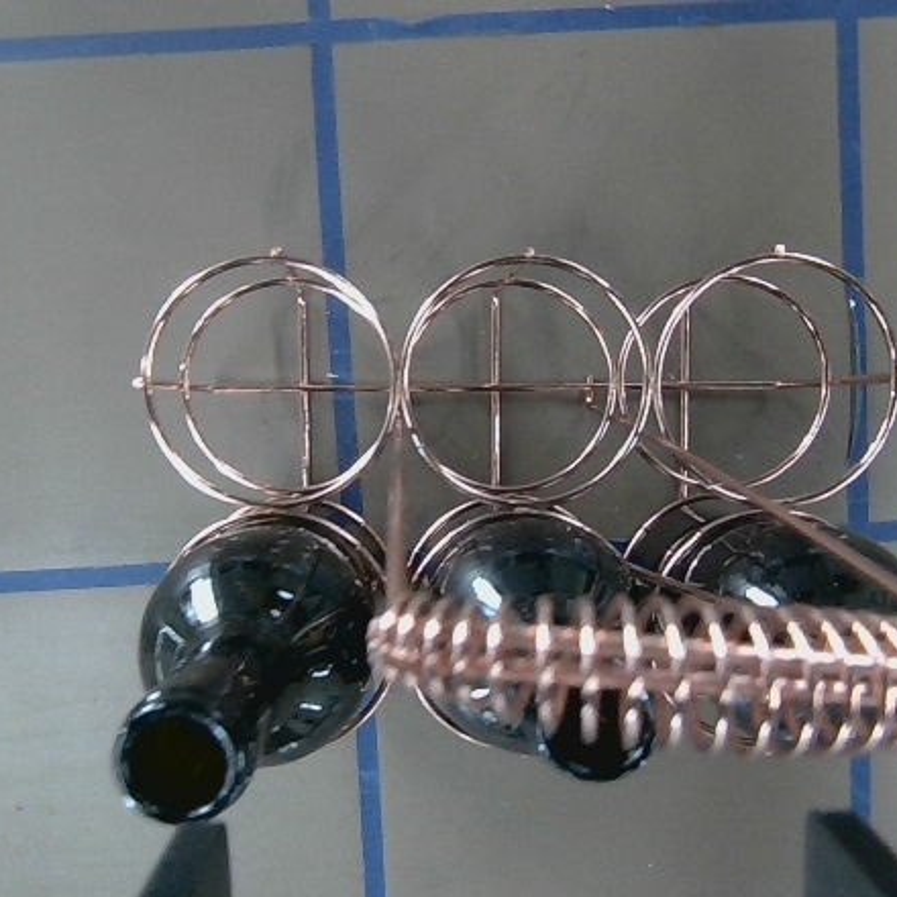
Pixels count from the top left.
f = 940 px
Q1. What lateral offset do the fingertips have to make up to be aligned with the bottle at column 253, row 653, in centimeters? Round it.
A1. Roughly 6 cm to the left.

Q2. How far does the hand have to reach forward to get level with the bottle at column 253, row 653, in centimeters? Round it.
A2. 7 cm along the approach axis.

